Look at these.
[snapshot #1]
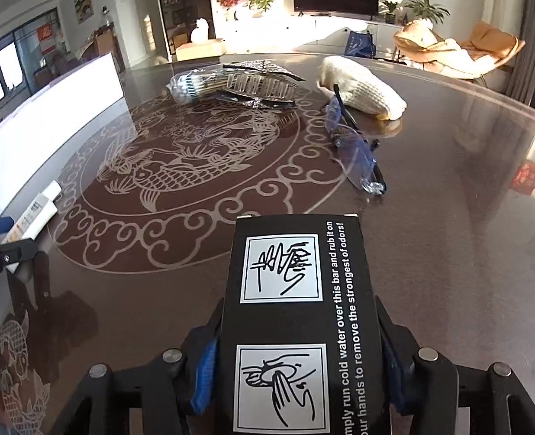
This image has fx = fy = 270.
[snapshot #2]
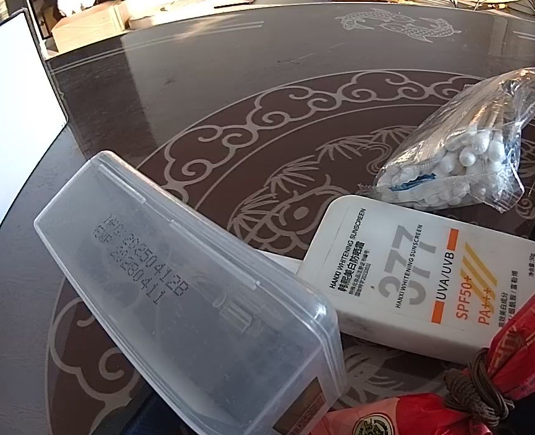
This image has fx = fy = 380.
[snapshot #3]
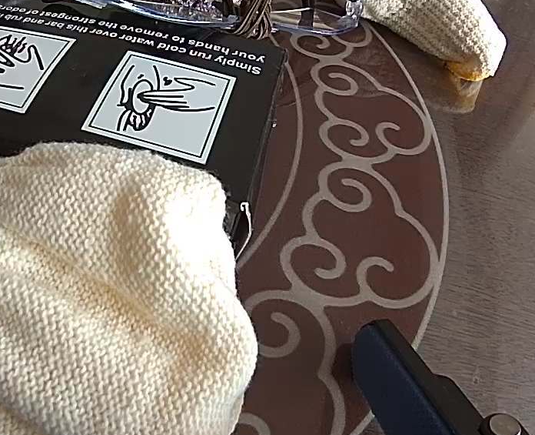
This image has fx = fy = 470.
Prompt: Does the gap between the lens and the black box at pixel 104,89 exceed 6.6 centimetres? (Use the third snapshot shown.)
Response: Yes.

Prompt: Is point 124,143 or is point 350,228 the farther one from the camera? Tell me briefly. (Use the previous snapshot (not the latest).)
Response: My answer is point 124,143.

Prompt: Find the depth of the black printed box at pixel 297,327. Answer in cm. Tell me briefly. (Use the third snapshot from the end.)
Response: 8.7 centimetres, roughly.

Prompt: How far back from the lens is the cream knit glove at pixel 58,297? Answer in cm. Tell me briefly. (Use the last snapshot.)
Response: Somewhere near 7.2 centimetres.

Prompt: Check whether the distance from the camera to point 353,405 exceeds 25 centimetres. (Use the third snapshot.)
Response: No.

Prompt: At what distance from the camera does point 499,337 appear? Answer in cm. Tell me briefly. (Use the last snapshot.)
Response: About 13.5 centimetres.

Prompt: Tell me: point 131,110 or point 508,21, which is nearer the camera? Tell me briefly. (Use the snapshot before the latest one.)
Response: Point 131,110, by the look of it.

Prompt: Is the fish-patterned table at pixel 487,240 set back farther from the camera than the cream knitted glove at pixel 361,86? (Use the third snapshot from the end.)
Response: No.

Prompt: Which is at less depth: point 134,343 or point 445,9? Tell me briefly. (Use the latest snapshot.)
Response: That would be point 134,343.

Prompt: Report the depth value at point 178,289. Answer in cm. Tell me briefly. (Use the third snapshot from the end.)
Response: Close to 13.9 centimetres.

